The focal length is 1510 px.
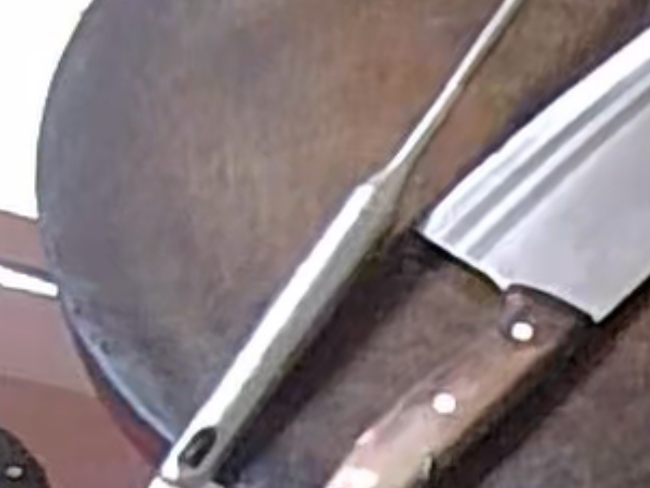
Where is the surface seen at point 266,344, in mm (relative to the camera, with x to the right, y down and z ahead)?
(-20, 35, 528)

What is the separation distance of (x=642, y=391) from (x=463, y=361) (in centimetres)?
6.6

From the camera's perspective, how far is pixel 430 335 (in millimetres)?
548

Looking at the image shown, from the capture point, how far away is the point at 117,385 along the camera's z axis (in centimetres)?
54.4

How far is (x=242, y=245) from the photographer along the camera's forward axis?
57.6 centimetres

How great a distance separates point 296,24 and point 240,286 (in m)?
0.136

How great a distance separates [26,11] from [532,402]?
732mm

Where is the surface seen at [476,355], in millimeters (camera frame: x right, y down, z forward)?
(53, 39, 524)

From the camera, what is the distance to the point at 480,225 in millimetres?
563

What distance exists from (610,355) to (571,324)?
0.063ft

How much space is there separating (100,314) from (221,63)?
127mm

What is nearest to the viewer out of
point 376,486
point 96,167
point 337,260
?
point 376,486

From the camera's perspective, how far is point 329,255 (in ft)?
1.766

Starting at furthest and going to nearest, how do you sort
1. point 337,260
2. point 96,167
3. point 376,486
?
point 96,167 → point 337,260 → point 376,486

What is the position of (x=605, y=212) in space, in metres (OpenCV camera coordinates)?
(0.106, -0.012, 0.566)

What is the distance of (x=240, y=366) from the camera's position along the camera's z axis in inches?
20.55

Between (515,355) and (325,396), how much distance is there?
0.069 meters

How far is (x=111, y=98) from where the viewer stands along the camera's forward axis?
0.615m

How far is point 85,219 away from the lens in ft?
1.917

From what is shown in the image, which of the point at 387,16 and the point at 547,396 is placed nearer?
the point at 547,396

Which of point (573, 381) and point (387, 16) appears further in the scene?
point (387, 16)

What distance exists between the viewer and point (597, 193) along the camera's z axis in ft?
1.881
